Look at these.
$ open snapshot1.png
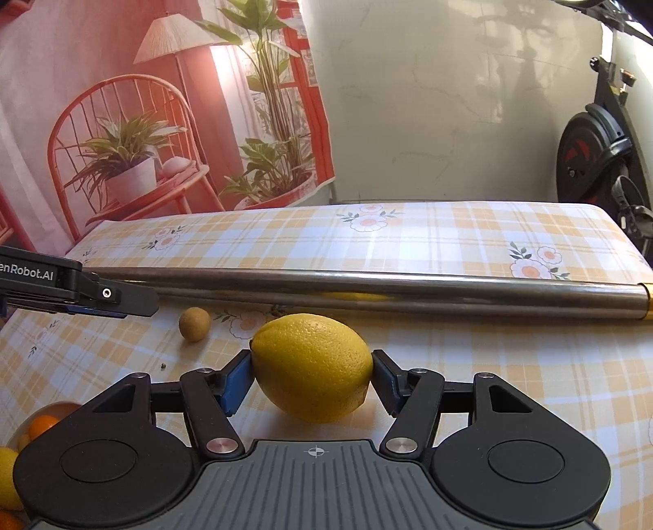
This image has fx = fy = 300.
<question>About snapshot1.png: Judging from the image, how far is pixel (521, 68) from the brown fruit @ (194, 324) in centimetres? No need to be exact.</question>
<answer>around 137 cm</answer>
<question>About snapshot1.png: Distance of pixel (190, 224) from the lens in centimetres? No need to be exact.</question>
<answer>around 41 cm</answer>
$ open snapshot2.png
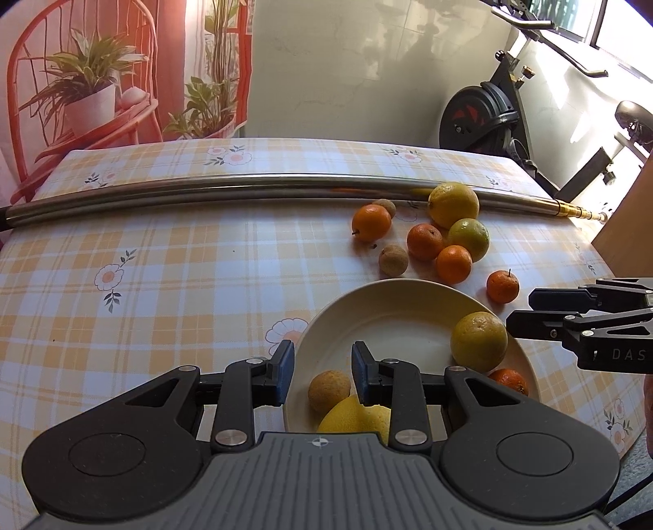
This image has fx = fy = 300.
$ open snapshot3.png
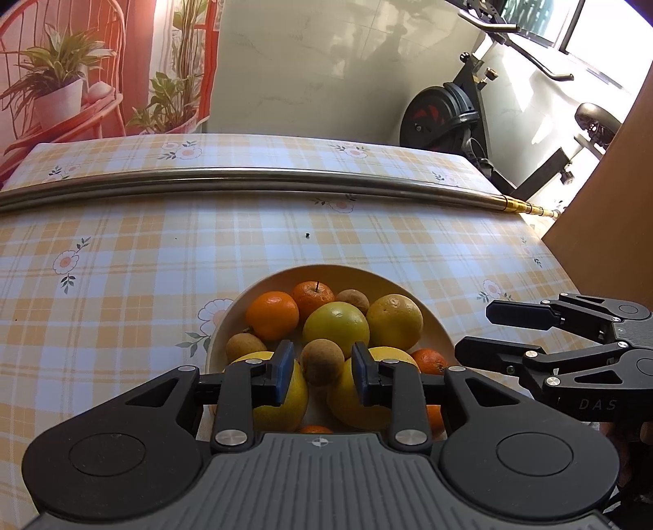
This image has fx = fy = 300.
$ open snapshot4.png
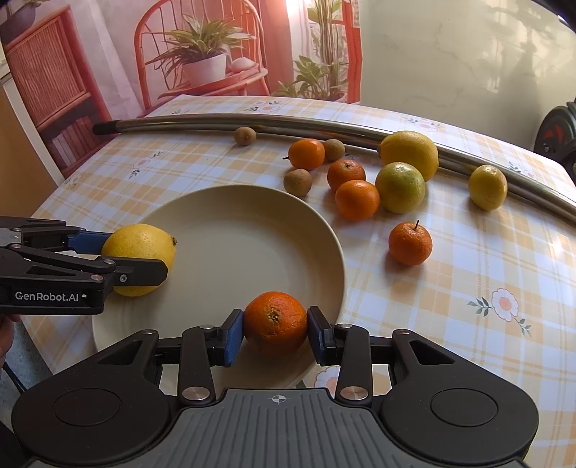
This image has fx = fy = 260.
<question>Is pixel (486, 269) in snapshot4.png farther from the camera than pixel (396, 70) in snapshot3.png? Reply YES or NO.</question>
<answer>NO</answer>
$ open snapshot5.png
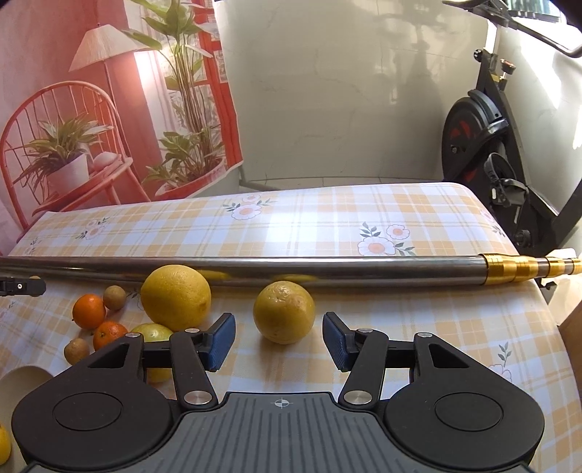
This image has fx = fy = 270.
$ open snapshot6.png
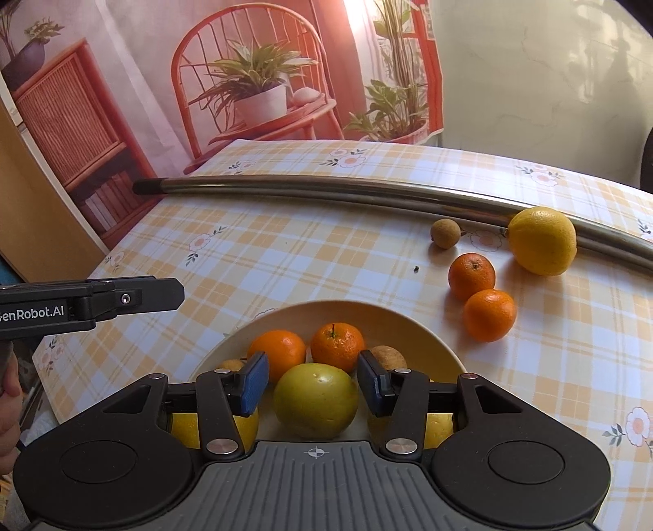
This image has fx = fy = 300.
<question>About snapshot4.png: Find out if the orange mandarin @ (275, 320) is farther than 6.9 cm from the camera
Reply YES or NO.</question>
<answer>YES</answer>
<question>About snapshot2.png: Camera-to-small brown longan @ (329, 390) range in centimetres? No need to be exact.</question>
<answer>around 17 cm</answer>
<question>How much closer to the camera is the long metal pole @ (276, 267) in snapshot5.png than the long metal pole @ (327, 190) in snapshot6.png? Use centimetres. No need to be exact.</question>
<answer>10 cm</answer>
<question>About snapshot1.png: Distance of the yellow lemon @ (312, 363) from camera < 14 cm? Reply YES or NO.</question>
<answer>YES</answer>
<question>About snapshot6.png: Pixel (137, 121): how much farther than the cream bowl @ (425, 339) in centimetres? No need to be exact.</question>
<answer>around 35 cm</answer>
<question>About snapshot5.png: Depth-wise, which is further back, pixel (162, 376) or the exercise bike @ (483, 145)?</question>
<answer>the exercise bike @ (483, 145)</answer>
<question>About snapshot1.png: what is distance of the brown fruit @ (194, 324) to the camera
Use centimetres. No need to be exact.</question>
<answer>around 22 cm</answer>
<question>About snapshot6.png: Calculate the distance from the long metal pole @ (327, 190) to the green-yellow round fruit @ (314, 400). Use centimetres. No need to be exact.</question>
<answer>around 26 cm</answer>
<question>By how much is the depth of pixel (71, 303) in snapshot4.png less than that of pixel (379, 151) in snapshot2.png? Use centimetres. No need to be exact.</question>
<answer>35 cm</answer>
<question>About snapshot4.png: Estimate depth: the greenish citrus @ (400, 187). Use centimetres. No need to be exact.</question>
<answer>around 21 cm</answer>
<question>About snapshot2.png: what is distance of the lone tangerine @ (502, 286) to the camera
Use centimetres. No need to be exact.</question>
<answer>around 26 cm</answer>
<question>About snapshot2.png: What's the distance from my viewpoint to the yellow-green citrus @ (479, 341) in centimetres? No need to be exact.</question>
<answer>around 19 cm</answer>
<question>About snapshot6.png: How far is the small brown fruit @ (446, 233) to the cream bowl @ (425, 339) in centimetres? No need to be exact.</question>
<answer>around 11 cm</answer>
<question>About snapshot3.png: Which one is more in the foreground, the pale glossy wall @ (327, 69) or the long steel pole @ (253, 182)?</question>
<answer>the long steel pole</answer>
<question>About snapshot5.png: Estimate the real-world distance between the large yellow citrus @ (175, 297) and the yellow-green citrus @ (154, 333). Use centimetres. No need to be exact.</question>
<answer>around 3 cm</answer>
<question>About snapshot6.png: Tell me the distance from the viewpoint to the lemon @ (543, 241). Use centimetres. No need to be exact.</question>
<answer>around 18 cm</answer>
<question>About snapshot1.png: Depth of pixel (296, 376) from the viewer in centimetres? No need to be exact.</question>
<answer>around 11 cm</answer>
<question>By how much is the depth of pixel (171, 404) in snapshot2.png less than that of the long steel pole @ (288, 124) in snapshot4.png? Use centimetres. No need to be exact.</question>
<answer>26 cm</answer>
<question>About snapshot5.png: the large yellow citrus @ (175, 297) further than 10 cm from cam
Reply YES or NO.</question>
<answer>YES</answer>
